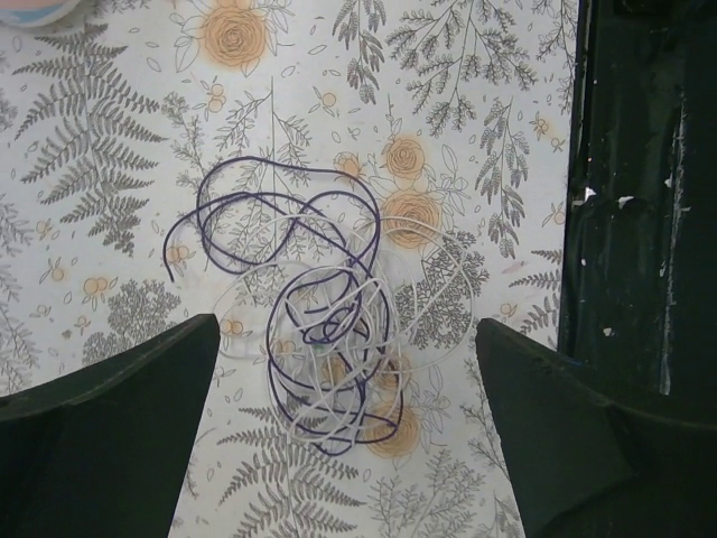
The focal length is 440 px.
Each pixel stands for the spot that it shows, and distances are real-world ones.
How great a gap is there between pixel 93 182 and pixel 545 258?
0.315 meters

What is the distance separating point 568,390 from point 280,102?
0.268 metres

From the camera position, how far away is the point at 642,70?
0.994ft

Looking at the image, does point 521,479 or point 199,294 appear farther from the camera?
point 199,294

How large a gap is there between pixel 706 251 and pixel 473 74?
0.206 meters

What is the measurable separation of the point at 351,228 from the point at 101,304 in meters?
0.179

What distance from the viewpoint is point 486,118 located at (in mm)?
301

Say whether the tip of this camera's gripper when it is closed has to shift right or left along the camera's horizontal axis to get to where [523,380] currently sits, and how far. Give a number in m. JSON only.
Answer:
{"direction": "right", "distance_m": 0.045}

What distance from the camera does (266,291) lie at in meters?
0.301

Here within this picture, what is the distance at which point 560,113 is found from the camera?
302mm

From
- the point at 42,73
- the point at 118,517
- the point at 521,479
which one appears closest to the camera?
the point at 118,517

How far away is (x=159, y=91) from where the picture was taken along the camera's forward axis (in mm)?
295

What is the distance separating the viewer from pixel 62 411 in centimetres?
7.0

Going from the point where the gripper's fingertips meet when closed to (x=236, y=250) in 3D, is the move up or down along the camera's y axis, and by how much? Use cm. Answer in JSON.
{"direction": "up", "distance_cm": 3.3}

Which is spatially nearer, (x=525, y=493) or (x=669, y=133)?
(x=525, y=493)

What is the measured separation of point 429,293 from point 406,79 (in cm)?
14.7

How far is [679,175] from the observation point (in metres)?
0.305

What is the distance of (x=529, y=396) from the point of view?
0.105 meters

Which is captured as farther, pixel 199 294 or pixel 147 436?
pixel 199 294

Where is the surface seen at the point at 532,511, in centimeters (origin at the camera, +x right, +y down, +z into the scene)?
(4.3, 5.7, 10.3)

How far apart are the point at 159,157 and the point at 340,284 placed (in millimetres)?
150

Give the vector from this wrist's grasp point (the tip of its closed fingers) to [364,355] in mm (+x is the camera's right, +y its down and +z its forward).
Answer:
(12, 39, 154)

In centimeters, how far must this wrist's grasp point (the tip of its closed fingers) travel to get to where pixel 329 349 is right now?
15.6

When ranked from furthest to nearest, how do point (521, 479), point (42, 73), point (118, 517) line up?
point (42, 73)
point (521, 479)
point (118, 517)

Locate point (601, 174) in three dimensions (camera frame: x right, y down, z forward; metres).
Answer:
(0.177, -0.070, 0.307)

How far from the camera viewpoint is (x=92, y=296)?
299 mm

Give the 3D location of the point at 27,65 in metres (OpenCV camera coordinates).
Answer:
(-0.217, -0.140, 0.293)
